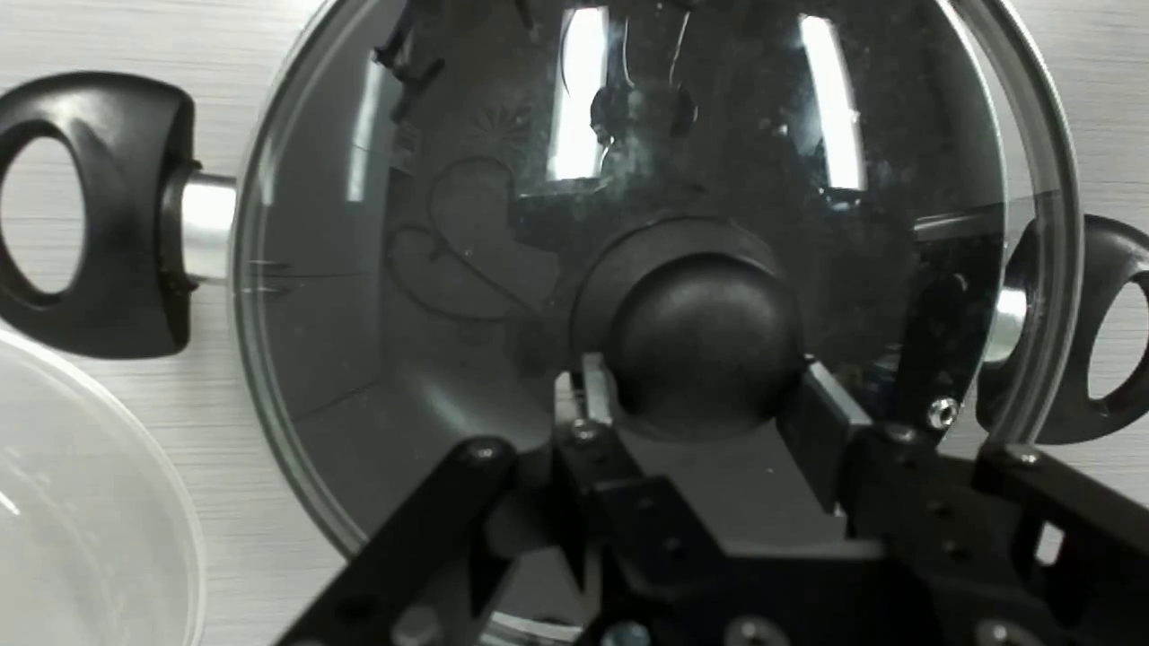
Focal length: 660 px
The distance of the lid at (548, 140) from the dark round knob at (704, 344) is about 7.6 centimetres.
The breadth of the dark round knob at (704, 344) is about 4.4 centimetres.
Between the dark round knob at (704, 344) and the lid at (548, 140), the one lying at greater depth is the lid.
